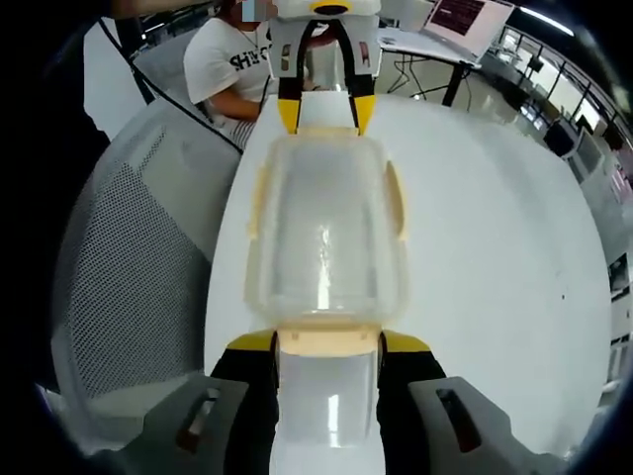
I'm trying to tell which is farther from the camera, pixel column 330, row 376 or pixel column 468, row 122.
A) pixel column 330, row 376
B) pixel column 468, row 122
B) pixel column 468, row 122
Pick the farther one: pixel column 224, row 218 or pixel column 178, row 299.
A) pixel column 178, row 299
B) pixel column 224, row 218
B) pixel column 224, row 218
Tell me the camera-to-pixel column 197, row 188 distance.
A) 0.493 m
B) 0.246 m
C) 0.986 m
B) 0.246 m
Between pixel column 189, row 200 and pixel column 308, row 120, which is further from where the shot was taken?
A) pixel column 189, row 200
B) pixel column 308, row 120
B) pixel column 308, row 120
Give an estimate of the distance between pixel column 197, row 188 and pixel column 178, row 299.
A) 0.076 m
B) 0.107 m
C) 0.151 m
C) 0.151 m
